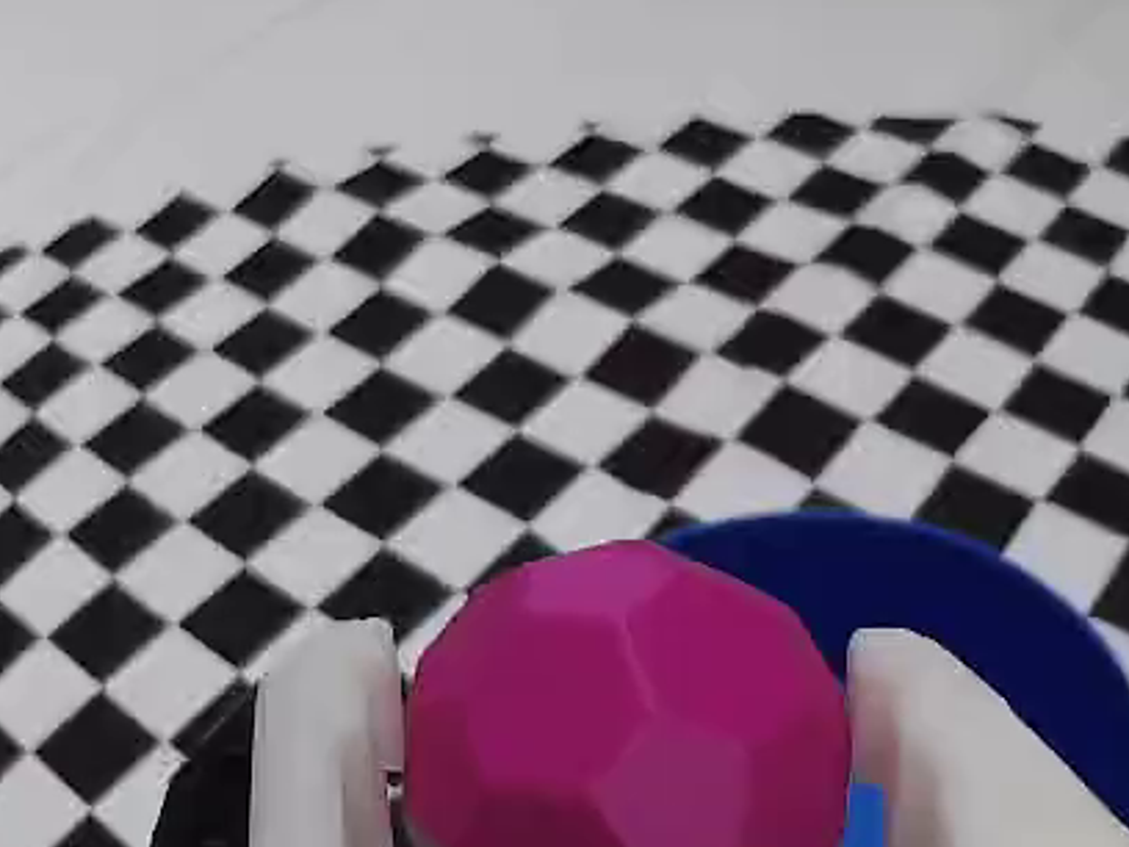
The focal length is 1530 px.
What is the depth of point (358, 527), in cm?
29.6
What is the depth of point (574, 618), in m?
0.120
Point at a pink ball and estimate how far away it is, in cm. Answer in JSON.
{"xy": [629, 754], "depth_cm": 11.1}
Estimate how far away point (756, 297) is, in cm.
34.5
